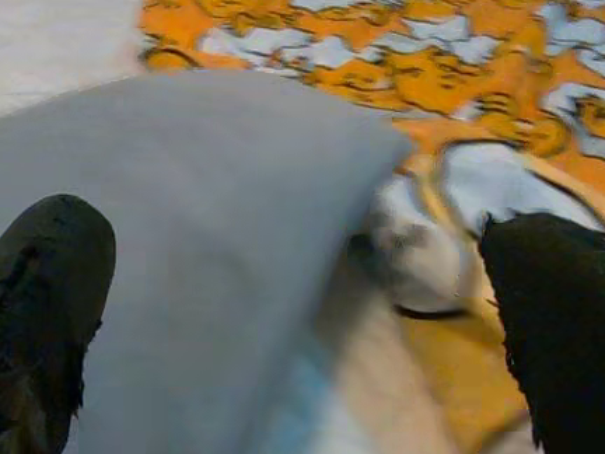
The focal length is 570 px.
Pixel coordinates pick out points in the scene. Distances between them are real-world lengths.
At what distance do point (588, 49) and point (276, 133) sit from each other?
0.681 m

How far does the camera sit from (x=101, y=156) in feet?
0.689

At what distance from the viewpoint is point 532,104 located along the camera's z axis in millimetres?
602

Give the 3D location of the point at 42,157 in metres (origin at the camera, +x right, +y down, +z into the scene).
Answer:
(-0.101, -0.027, 0.215)

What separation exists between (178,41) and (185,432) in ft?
1.977

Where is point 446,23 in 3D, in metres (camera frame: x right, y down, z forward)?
(0.206, -0.293, 0.821)

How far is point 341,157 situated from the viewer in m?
0.284

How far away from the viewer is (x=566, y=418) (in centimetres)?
8.2

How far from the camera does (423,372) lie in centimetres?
32.3

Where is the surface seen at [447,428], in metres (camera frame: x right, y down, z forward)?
(0.072, 0.100, 0.302)

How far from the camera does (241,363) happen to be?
184mm

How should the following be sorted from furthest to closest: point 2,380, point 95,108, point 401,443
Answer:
point 401,443 > point 95,108 > point 2,380

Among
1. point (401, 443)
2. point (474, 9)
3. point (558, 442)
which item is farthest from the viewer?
point (474, 9)

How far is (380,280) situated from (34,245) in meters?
0.301

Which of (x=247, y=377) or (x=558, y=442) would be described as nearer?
(x=558, y=442)

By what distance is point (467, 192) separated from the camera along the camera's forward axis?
343mm

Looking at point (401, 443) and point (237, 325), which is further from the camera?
point (401, 443)

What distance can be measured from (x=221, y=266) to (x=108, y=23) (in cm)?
67.6

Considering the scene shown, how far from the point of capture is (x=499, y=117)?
543mm

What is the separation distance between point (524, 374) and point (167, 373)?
0.096 meters

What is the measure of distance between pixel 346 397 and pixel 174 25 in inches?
22.75

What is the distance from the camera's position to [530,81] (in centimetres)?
64.8

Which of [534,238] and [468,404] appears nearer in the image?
[534,238]
